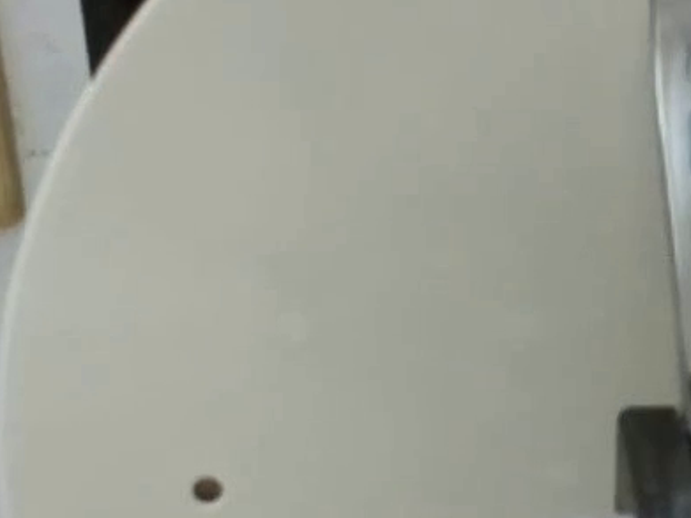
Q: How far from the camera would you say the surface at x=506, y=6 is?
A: 16.8cm
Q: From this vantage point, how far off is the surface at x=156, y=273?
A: 17.8cm
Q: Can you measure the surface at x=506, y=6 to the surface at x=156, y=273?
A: 5.8cm
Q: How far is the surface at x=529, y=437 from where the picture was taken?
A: 17.9cm
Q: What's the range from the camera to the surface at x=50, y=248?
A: 17.7cm
